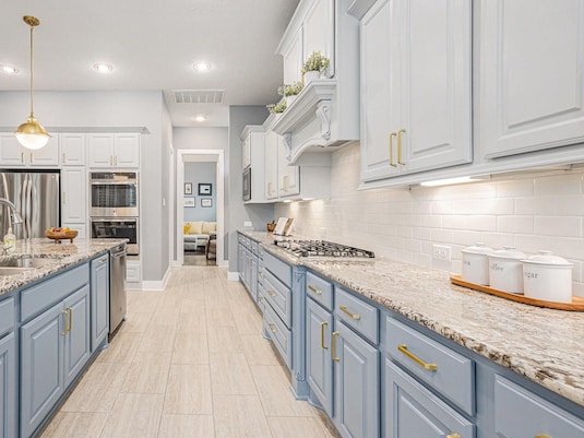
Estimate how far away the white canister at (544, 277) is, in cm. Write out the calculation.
Endpoints: (547, 252), (547, 301)
Physical span: about 15.1 cm
Span in the image = 301 - 252 = 49 px
Focal length: about 340 px
Distance from the camera = focal length * physical span / span in the image = 340 * 15.1 / 49 = 104.8 cm
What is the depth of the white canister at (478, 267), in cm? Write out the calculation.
Endpoints: (477, 244), (477, 285)
Physical span: about 15.7 cm
Span in the image = 285 - 244 = 41 px
Distance from the camera = focal length * physical span / span in the image = 340 * 15.7 / 41 = 130.2 cm
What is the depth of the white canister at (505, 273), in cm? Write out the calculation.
Endpoints: (507, 247), (507, 292)
Physical span: about 15.6 cm
Span in the image = 292 - 247 = 45 px
Distance from the camera = focal length * physical span / span in the image = 340 * 15.6 / 45 = 117.9 cm
